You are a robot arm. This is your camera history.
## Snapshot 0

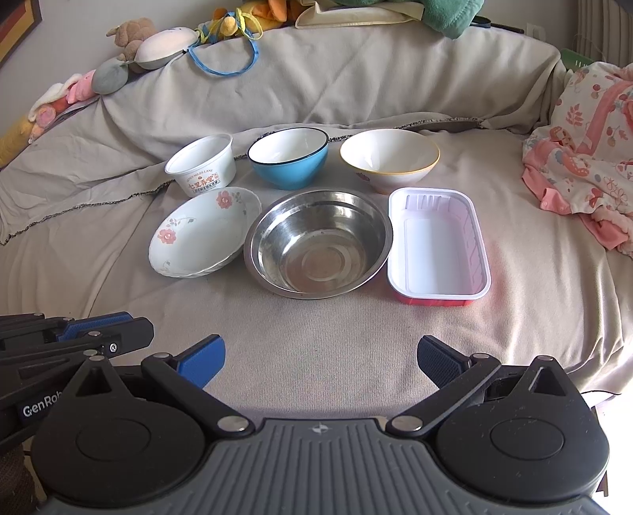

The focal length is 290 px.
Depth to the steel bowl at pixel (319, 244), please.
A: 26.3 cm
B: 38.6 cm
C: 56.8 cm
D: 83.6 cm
B: 38.6 cm

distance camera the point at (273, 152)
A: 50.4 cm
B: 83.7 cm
A: 50.4 cm

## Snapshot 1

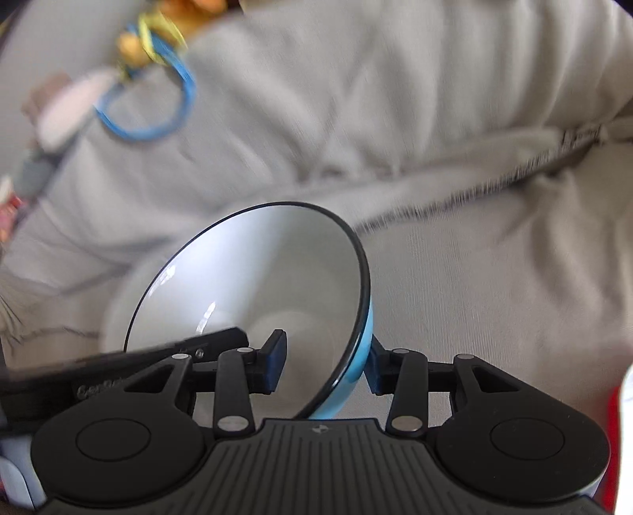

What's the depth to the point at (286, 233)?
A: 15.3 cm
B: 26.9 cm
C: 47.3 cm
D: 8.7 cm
A: 15.3 cm

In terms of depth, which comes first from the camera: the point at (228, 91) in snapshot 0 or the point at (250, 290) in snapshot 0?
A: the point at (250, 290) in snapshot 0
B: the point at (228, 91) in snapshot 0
A: the point at (250, 290) in snapshot 0

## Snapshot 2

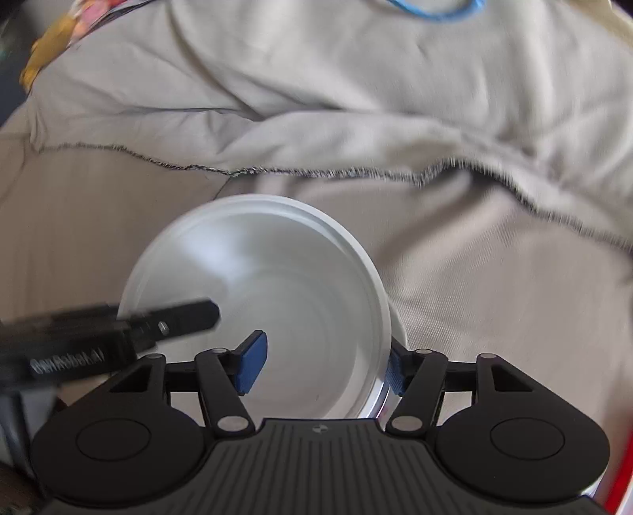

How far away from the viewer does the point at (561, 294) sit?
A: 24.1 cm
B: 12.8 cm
A: 24.1 cm

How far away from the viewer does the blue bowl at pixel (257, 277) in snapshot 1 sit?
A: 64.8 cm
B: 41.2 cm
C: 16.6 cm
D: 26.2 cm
C: 16.6 cm

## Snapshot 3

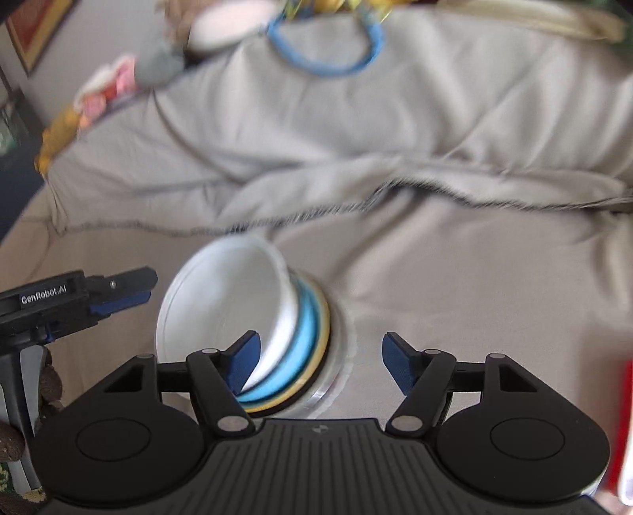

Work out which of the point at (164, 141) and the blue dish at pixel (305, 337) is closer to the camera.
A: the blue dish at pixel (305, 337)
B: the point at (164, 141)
A: the blue dish at pixel (305, 337)

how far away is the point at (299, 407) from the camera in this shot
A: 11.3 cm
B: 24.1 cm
B: 24.1 cm

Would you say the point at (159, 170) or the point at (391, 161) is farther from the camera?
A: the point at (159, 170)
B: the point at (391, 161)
A: the point at (159, 170)

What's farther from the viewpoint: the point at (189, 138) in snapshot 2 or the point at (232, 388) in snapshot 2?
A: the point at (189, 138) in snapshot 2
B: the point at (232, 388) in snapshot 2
A: the point at (189, 138) in snapshot 2

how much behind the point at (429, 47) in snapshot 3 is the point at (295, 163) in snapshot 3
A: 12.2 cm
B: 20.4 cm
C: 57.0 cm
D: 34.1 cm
B: 20.4 cm

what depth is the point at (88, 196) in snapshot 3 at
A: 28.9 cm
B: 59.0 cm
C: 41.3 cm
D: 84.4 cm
D: 84.4 cm

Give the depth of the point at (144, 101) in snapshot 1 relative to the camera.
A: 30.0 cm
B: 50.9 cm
A: 30.0 cm

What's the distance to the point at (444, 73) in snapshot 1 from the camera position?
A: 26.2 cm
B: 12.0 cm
A: 26.2 cm

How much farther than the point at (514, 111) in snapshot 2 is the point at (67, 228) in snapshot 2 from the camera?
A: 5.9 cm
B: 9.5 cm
B: 9.5 cm

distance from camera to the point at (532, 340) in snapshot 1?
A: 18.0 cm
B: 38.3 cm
A: 18.0 cm

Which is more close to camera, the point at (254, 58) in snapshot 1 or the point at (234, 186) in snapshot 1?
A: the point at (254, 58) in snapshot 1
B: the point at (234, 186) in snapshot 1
A: the point at (254, 58) in snapshot 1

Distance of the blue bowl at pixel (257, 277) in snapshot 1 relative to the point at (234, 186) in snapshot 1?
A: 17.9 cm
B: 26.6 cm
B: 26.6 cm

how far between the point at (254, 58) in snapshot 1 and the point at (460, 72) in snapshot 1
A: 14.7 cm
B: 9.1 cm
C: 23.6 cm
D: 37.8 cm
C: 23.6 cm

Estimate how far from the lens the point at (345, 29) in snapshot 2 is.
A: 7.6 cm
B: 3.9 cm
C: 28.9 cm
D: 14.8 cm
C: 28.9 cm

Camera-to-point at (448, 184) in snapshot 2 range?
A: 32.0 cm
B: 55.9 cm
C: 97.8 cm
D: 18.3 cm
A: 32.0 cm

